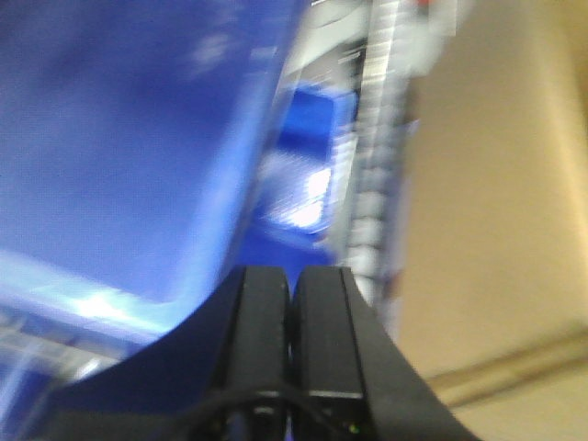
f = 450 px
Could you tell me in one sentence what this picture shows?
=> A dark two-fingered gripper points toward blue, bin-like objects on the left and a tan, cardboard-like surface on the right, with a grey metallic-looking strip between them.
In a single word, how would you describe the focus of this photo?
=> Blurry
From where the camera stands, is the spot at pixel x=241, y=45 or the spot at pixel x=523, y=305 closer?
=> spot at pixel x=523, y=305
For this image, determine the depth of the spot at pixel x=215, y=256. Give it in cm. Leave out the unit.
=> 34.3
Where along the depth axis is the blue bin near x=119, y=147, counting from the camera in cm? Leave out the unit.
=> 42.1
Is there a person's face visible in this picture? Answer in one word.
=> No
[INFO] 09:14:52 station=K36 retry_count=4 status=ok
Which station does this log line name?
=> Station K36
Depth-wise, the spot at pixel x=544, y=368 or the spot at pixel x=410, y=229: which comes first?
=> spot at pixel x=544, y=368
